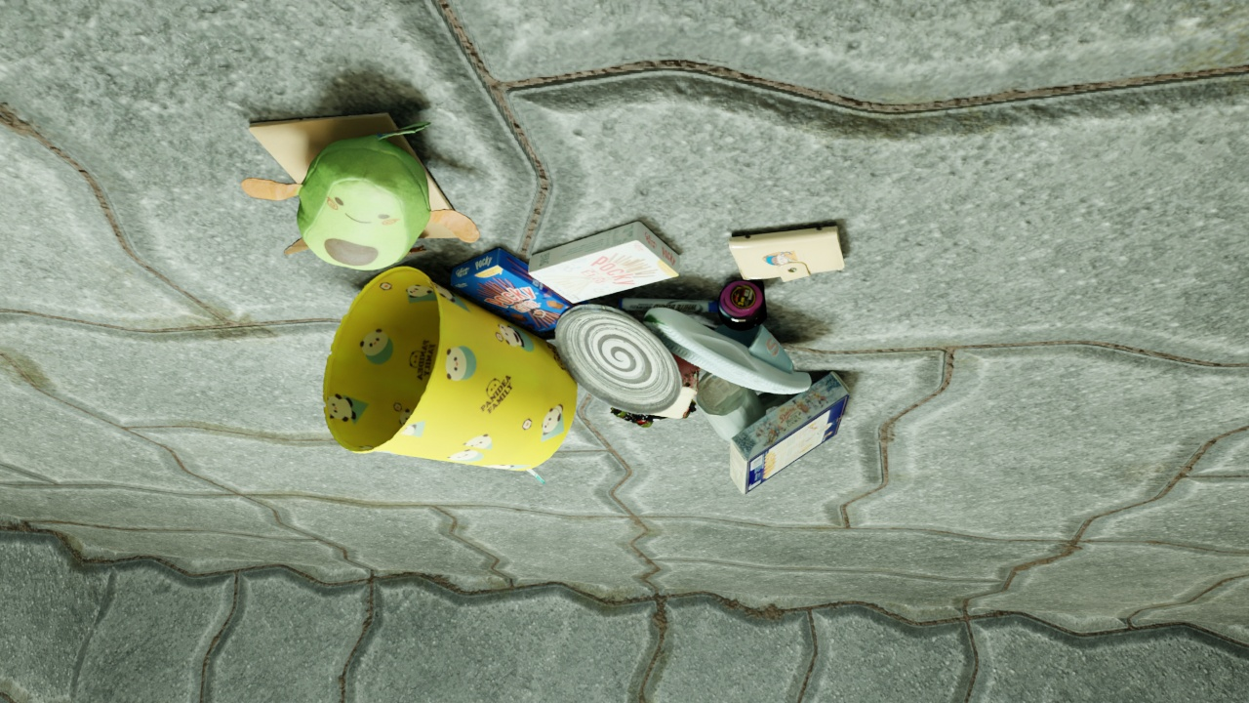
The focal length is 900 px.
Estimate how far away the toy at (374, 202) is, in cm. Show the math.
Opposite edges: (250, 124), (479, 236)
Actual span across the line of sight ≈ 25.1 cm
Apparent span = √((479 − 250)² + (236 − 124)²) = 255 px
Distance = focal length × actual span ÷ apparent span = 900 × 25.1 ÷ 255 = 88.6 cm
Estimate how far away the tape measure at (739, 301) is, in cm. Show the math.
Opposite edges: (740, 279), (740, 330)
Actual span across the line of sight ≈ 6.0 cm
Apparent span = 330 − 279 = 51 px
Distance = focal length × actual span ÷ apparent span = 900 × 6.0 ÷ 51 = 105.9 cm
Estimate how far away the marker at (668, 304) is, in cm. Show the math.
Opposite edges: (619, 304), (717, 306)
Actual span across the line of sight ≈ 12.1 cm
Apparent span = √((717 − 619)² + (306 − 304)²) = 98 px
Distance = focal length × actual span ÷ apparent span = 900 × 12.1 ÷ 98 = 111.1 cm
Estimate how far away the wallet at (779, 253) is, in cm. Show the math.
Opposite edges: (734, 259), (841, 248)
Actual span across the line of sight ≈ 11.8 cm
Apparent span = √((841 − 734)² + (259 − 248)²) = 108 px
Distance = focal length × actual span ÷ apparent span = 900 × 11.8 ÷ 108 = 98.3 cm
